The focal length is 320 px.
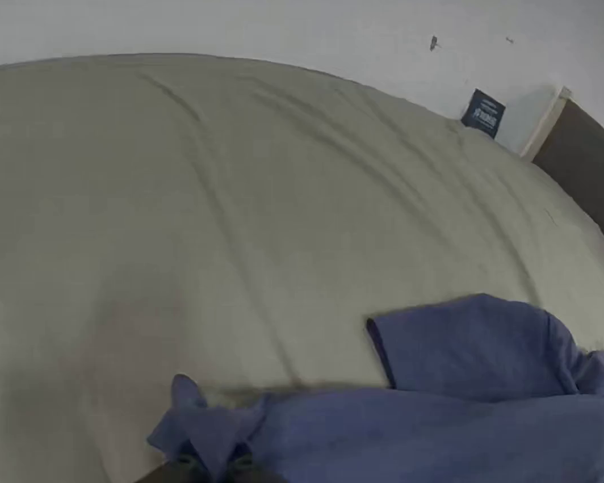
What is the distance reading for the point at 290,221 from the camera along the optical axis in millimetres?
240

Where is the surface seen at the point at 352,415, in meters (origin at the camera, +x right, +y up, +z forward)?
(0.029, -0.082, 0.142)

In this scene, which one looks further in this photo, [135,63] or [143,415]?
[135,63]

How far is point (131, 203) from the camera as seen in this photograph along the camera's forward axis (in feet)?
0.660

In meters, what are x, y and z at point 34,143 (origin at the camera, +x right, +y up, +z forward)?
(-0.241, 0.110, 0.228)

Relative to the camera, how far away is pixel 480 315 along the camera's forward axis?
23.6 cm

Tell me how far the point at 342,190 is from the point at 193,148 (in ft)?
0.457

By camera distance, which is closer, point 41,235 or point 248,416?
point 248,416

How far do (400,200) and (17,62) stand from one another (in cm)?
83.3

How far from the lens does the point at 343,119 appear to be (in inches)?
18.16

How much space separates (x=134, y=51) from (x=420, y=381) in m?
0.800

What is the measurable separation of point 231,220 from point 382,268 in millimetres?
115

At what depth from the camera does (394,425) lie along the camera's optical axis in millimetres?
147

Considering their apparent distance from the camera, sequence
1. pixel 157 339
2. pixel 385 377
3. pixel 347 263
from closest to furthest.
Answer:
pixel 157 339 < pixel 385 377 < pixel 347 263

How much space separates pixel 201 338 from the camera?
149mm

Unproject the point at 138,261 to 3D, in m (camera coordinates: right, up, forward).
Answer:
(-0.093, -0.009, 0.168)

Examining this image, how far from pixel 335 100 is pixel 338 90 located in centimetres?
8.8

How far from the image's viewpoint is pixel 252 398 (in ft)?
0.446

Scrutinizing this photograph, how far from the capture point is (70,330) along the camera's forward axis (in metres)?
0.124

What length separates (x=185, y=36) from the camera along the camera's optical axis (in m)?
0.623

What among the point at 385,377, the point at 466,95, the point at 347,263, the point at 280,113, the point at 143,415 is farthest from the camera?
the point at 466,95

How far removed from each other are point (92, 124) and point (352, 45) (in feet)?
2.290

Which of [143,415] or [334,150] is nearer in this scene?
[143,415]
